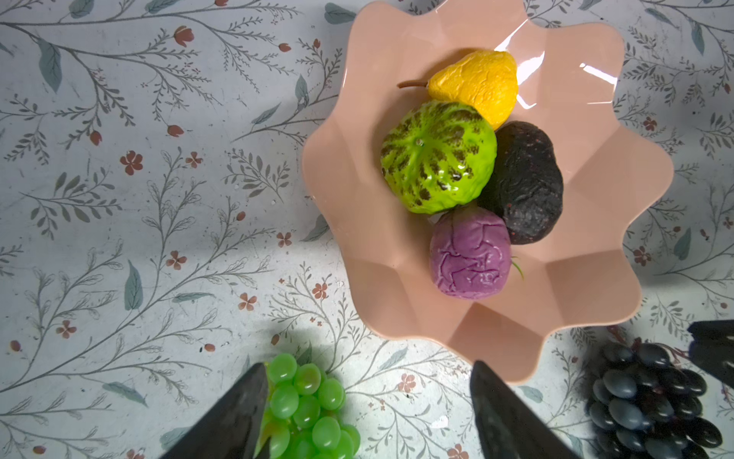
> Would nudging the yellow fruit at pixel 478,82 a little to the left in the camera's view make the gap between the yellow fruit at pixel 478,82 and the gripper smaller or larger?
smaller
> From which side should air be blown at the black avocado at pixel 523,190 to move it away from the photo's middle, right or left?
left
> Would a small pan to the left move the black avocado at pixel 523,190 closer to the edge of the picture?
yes
